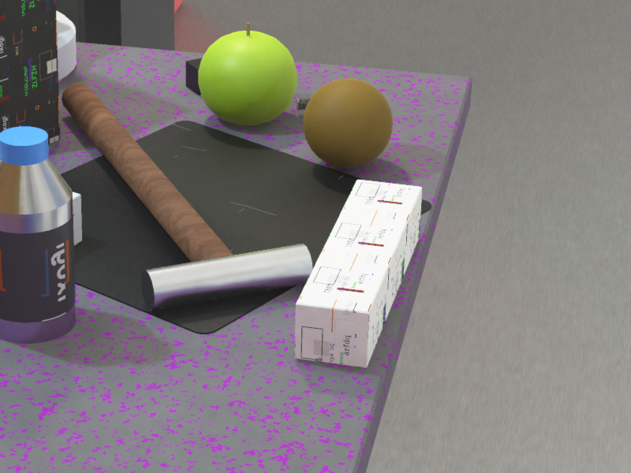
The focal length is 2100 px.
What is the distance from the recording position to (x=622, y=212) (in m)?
3.353

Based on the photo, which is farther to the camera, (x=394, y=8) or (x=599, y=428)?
(x=394, y=8)

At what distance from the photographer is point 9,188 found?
4.188 ft

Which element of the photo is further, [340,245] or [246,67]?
[246,67]

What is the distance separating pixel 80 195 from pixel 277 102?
23.5 centimetres

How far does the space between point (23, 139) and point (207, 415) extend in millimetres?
204

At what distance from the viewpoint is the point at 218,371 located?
128.8 centimetres

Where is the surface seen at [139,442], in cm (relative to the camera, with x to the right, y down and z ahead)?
(-10.2, 11.9, 121.2)

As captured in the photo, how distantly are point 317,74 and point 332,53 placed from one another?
2.227 m

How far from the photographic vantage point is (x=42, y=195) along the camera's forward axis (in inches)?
50.34

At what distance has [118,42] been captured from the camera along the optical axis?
340.1 cm

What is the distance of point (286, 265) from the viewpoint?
4.503 feet

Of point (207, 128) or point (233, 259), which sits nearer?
point (233, 259)

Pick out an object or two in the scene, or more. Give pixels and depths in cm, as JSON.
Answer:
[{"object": "box", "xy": [358, 274], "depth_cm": 132.2}, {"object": "hammer", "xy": [182, 223], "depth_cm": 141.8}]

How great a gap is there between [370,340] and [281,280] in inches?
4.06

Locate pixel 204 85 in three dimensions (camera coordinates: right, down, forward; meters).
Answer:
(-0.085, -0.116, 1.609)

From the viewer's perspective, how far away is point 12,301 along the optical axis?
1.301 meters

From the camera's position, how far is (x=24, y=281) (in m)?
1.294
